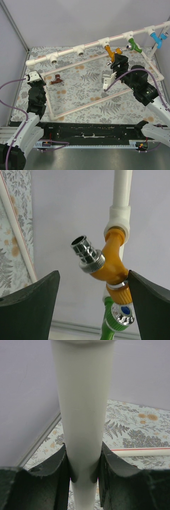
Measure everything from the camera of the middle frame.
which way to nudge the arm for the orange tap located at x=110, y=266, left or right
Right
